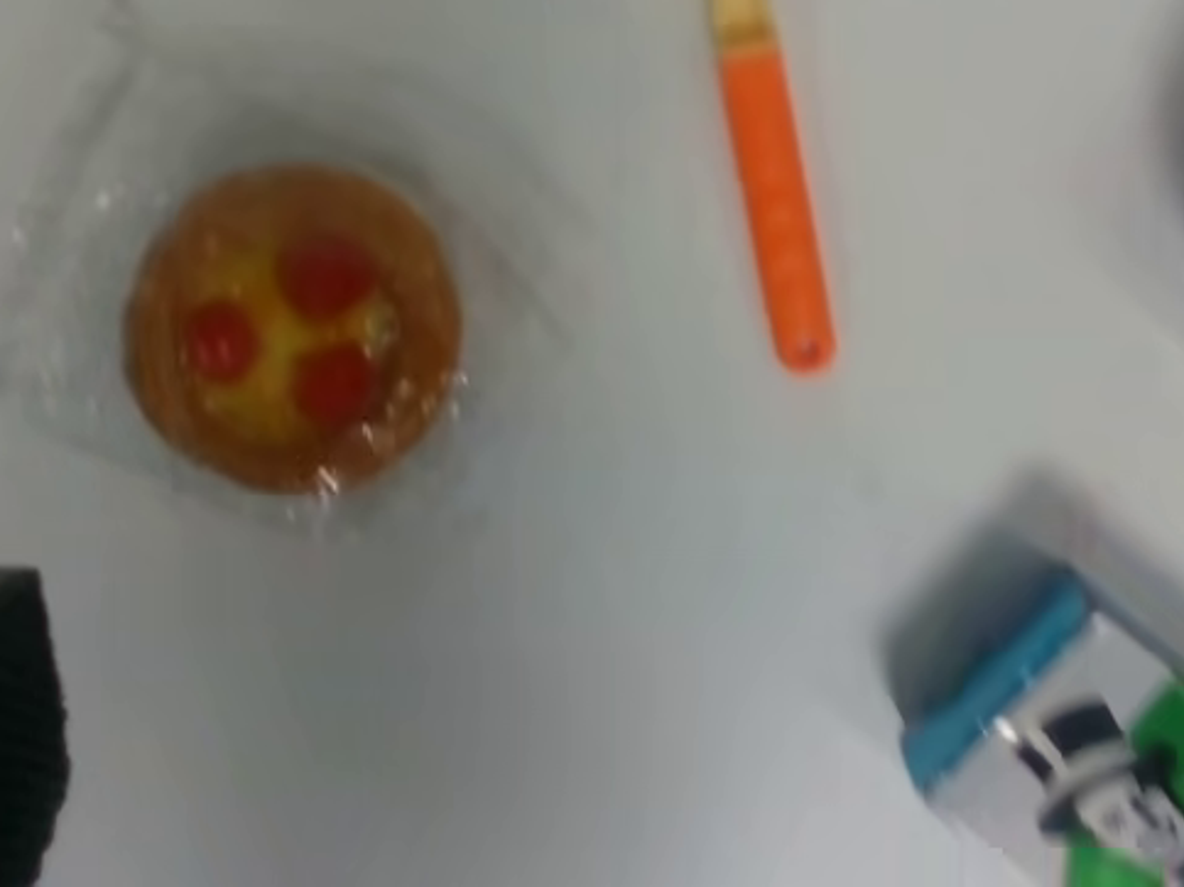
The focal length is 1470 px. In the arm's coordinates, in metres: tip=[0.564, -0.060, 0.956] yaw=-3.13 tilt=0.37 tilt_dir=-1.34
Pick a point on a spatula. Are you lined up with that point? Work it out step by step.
Spatula: at (741, 33)
Going straight down, the gripper lands at: (744, 414)
Offset right in the image ≈ 0.001 m
Offset up in the image ≈ 0.084 m
Image right, in the arm's axes = (cos(yaw), sin(yaw)) = (cos(-3.13), sin(-3.13)) = (-1.000, -0.012)
Image up, in the arm's axes = (-sin(yaw), cos(yaw)) = (0.012, -1.000)
Move = offset right × image right + offset up × image up = 0.001 × (-1.000, -0.012) + 0.084 × (0.012, -1.000) = (0.000, -0.084) m
New position = tip + move = (0.564, -0.060) + (0.000, -0.084) = (0.564, -0.144) m
Distance to move = √(0.000² + (-0.084)²) = 0.084 m
Lined up (within 0.02 m)? 0.084 ≥ 0.02, so no
